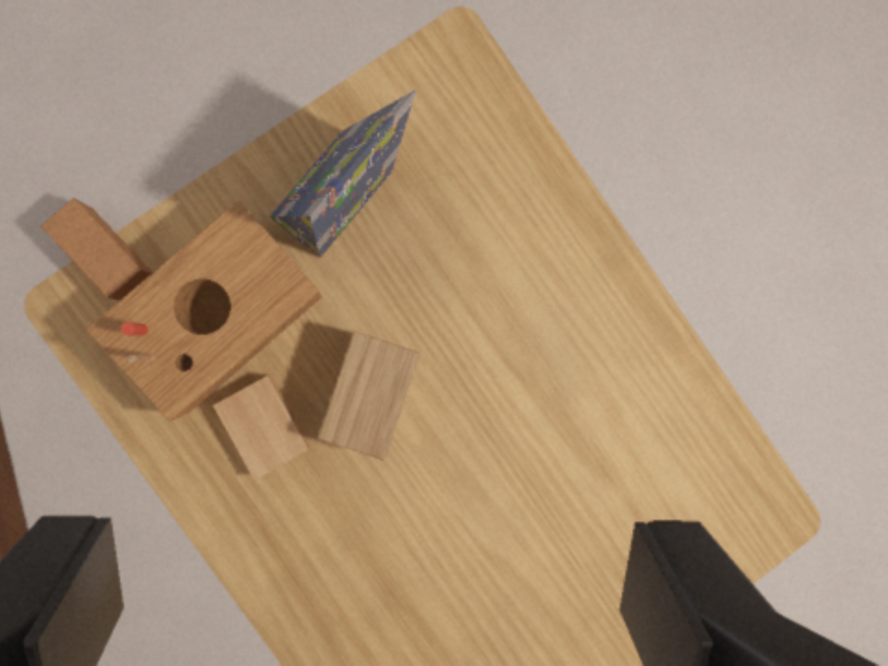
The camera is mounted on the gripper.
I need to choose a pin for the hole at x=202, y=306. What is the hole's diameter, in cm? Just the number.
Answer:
3
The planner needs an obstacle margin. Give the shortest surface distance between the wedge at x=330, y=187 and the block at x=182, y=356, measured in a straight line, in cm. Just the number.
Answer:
1
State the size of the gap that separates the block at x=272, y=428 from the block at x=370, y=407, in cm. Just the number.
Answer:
1
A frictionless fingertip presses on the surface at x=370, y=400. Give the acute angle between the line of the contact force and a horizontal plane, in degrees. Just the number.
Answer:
90
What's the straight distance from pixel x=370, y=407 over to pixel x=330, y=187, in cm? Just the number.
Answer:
15
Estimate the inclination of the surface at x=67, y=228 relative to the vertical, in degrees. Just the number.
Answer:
90
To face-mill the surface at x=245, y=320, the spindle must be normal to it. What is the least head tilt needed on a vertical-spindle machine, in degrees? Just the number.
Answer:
0
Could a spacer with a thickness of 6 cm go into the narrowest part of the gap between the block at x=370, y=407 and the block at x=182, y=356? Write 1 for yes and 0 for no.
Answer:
0
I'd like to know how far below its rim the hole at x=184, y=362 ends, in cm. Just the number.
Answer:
2
